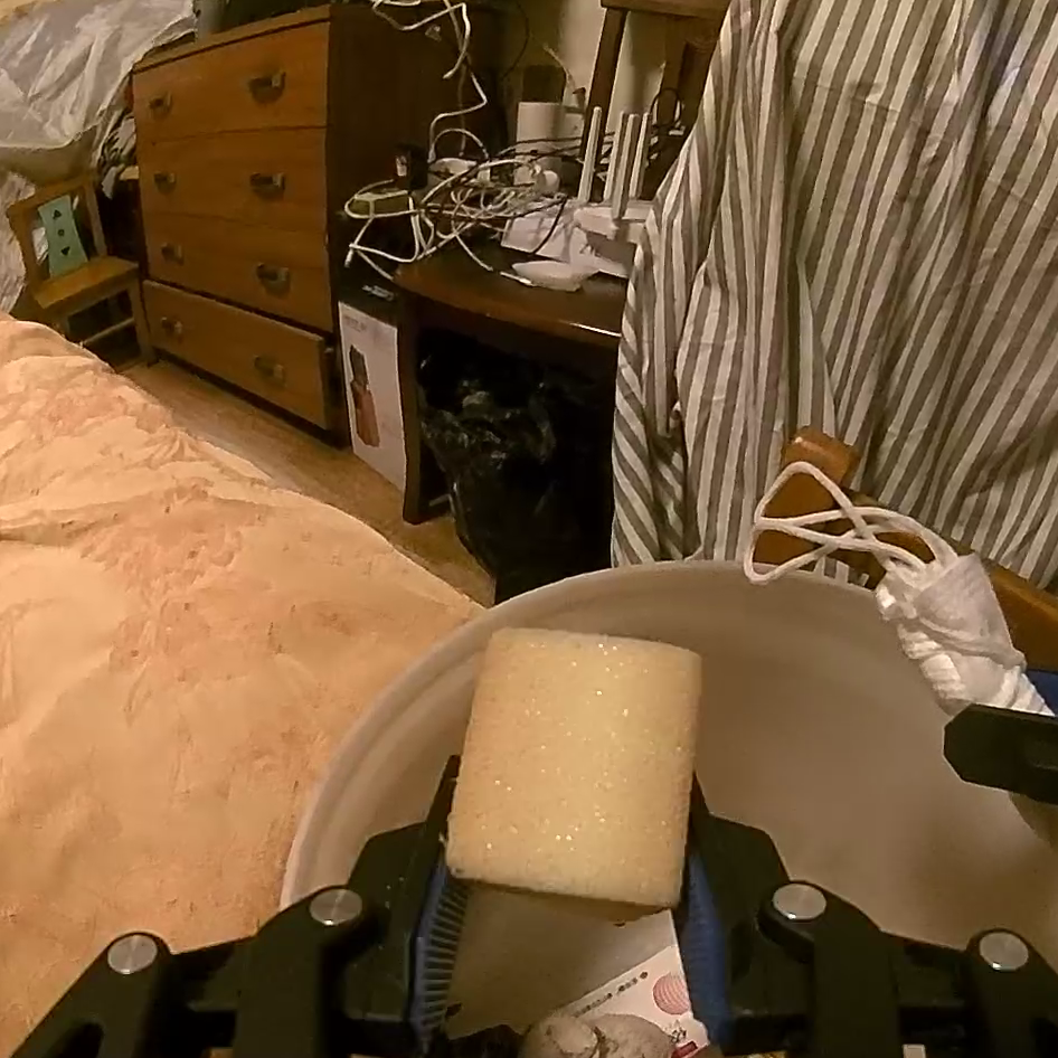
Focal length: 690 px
If this photo were rotated 90 degrees clockwise, would the dresser end up nearer the top or bottom?
Options: bottom | top

top

To stop the tan sponge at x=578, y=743 from being pushed sideways into the dresser, which side of the tan sponge should a stopper go on, right or left, as the camera sees it?
Options: right | left

left

